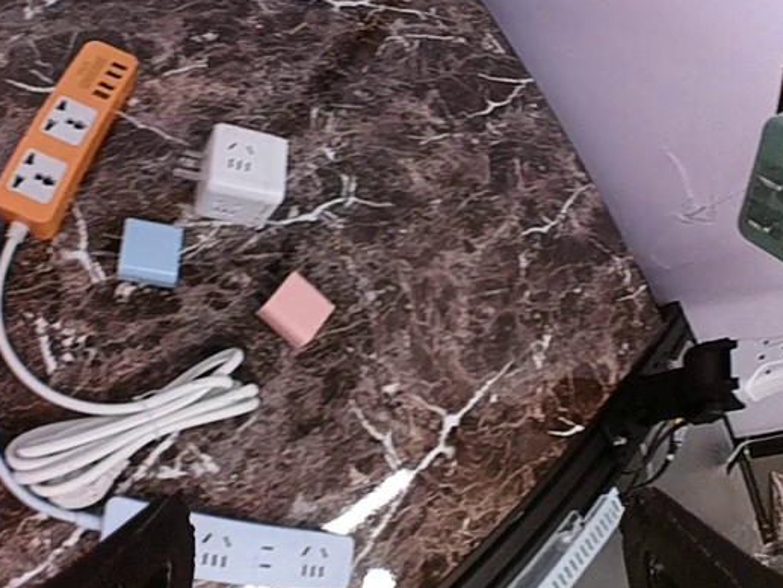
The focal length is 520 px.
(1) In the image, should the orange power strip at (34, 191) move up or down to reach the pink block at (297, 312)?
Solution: down
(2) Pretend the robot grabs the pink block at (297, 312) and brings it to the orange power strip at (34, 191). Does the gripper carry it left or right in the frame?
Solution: left
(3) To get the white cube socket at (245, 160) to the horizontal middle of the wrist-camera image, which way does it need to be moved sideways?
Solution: right
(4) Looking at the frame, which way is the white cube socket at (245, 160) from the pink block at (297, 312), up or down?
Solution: up
